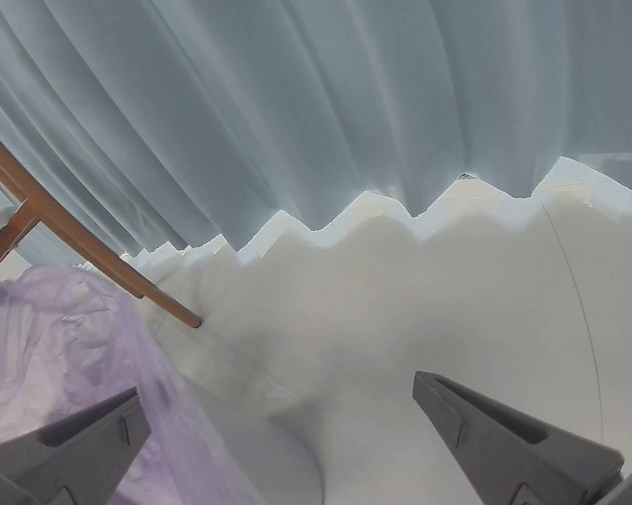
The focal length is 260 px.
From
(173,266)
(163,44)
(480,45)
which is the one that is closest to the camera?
(480,45)

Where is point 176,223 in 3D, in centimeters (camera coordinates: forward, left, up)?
(60.8, 35.2, 7.5)

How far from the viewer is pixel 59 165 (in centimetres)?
52.7

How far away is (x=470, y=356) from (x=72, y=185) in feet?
3.260

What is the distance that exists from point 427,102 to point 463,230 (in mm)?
207

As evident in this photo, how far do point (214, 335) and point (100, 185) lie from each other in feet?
1.740

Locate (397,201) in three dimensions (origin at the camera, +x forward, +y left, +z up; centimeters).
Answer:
(50.0, -16.0, 9.9)

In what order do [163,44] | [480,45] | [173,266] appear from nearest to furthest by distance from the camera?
[480,45], [163,44], [173,266]

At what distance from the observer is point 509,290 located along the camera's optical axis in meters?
0.308

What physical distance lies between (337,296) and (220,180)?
31.8 centimetres

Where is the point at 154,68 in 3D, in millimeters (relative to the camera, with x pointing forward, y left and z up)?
(339, 267, 312)

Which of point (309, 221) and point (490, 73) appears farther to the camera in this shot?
point (309, 221)

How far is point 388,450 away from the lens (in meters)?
0.246

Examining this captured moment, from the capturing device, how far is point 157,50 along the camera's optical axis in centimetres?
32.7

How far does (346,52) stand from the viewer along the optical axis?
306 mm

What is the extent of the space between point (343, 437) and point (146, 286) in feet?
1.234

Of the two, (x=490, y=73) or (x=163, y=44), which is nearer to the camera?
(x=490, y=73)

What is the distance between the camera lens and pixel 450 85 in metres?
0.299

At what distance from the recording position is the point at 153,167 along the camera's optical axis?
0.512 meters

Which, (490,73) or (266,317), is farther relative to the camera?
(266,317)

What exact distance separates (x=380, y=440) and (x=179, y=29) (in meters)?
0.650

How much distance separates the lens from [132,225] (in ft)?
2.226

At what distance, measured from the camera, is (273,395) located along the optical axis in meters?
0.345
